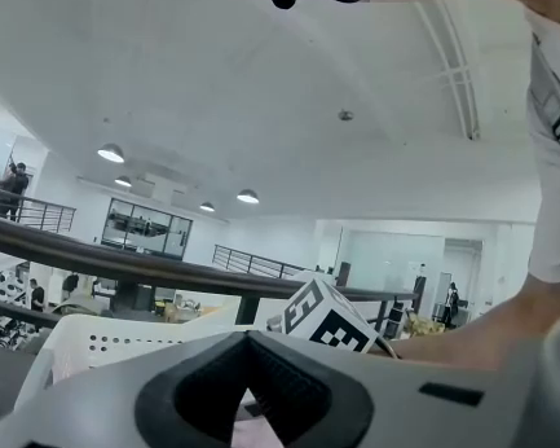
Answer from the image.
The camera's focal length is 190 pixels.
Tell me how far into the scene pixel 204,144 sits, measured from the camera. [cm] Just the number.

389.3

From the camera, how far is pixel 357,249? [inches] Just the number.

200.1

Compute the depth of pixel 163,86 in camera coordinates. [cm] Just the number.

239.9

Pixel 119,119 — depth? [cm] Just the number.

291.0

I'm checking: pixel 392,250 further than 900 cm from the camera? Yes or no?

no

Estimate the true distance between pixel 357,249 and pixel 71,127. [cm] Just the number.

757.0

